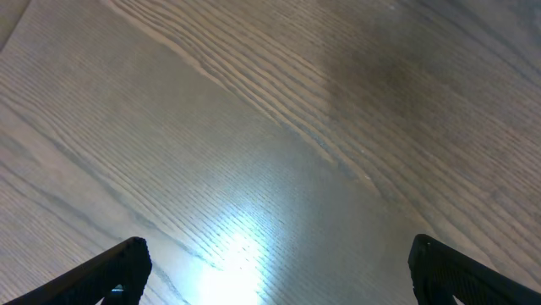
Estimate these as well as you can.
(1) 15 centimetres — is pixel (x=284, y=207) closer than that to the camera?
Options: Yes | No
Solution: No
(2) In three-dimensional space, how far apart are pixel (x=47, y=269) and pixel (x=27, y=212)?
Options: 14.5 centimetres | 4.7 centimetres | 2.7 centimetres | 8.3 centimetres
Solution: 8.3 centimetres
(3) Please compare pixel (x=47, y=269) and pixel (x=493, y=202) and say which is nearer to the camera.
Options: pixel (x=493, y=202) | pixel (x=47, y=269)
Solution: pixel (x=493, y=202)
